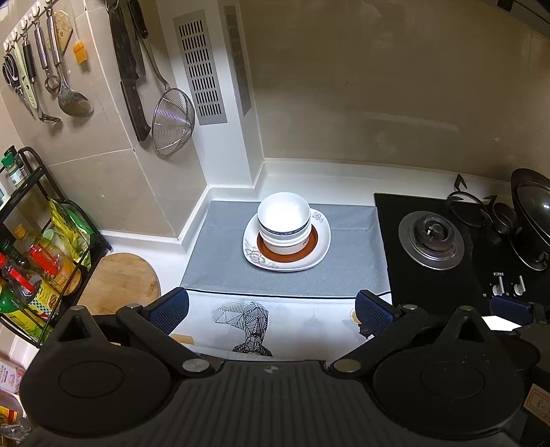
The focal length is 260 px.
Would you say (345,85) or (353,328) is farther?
(345,85)

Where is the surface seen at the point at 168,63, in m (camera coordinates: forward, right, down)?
(0.482, -0.246, -0.400)

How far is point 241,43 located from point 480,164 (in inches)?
33.81

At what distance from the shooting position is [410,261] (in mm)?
570

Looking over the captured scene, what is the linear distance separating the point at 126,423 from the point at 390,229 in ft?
2.323

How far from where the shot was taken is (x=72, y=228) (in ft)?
1.860

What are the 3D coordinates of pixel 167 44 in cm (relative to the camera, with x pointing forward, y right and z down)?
(44.9, -24.5, -44.0)

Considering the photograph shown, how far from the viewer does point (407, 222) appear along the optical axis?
650 mm

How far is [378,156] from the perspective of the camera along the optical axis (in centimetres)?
75.1

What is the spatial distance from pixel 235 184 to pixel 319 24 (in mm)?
528

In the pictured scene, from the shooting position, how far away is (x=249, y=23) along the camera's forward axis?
50.9 cm

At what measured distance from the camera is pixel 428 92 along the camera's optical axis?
1.790ft

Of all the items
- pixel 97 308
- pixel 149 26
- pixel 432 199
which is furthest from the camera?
pixel 432 199

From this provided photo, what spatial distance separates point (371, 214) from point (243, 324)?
0.452m

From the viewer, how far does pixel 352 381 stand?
0.173 feet

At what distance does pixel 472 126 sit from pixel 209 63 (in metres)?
0.783

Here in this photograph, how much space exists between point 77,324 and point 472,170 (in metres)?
1.022

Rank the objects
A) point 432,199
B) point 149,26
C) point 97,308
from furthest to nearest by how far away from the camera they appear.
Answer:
point 432,199 → point 97,308 → point 149,26

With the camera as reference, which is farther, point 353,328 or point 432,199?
point 432,199

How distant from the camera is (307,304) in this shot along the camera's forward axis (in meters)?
0.533

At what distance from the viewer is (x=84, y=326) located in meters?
0.069

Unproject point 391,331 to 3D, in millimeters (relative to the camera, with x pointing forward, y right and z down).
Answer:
(75, 40, 34)

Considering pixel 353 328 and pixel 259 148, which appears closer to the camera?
pixel 353 328
